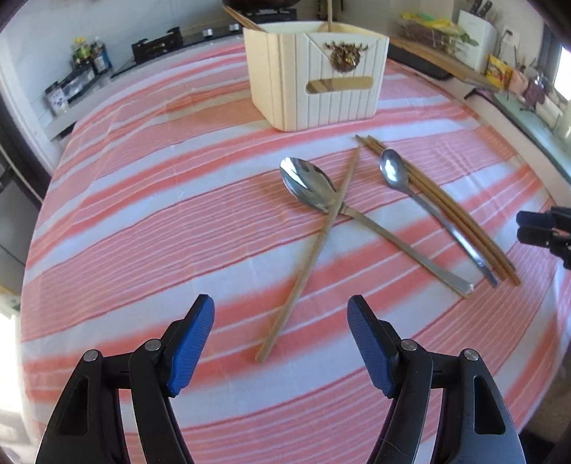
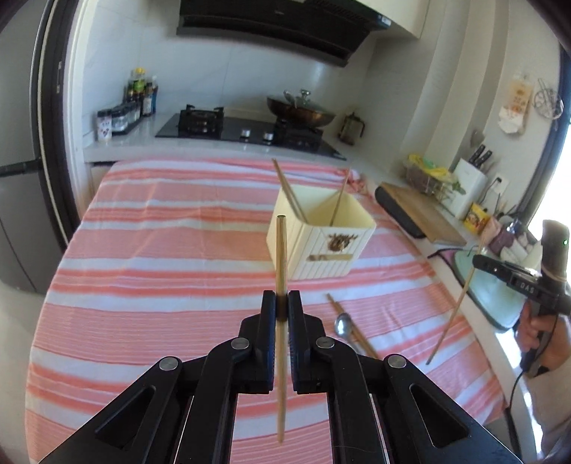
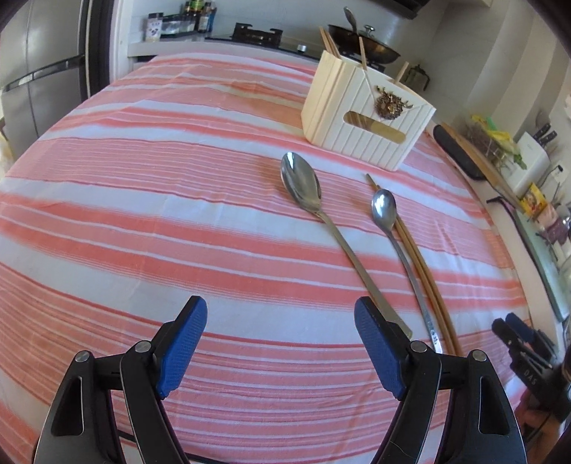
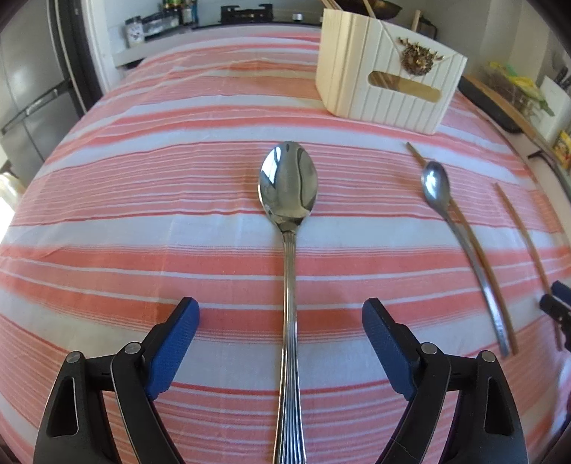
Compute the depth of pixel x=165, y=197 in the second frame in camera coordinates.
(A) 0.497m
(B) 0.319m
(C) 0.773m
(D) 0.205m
(A)
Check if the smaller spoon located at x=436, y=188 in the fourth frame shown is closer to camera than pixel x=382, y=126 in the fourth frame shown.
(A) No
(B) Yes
(B)
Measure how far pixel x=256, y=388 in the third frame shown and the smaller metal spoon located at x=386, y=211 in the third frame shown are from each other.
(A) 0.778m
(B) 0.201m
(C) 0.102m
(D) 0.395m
(B)
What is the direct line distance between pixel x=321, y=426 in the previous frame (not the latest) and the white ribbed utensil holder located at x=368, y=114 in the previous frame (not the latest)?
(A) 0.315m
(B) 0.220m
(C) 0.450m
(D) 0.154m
(A)
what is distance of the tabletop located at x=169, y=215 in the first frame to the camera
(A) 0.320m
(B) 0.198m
(B)
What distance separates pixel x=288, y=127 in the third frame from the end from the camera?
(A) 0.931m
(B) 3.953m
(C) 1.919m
(A)
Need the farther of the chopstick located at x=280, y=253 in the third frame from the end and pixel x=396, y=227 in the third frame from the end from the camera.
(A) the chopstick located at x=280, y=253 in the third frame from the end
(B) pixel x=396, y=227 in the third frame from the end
(B)
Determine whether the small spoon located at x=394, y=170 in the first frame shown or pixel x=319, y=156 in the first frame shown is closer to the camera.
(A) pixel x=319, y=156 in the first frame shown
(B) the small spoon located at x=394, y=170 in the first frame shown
(B)
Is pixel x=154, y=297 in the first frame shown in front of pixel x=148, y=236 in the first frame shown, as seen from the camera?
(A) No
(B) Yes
(B)
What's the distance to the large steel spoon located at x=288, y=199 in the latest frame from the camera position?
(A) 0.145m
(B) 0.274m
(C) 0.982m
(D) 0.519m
(A)
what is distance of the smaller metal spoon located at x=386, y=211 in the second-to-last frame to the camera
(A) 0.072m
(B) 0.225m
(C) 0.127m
(B)
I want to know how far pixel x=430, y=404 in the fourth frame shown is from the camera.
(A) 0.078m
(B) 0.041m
(B)
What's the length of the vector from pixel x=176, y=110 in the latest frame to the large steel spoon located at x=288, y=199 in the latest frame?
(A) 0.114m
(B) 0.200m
(B)
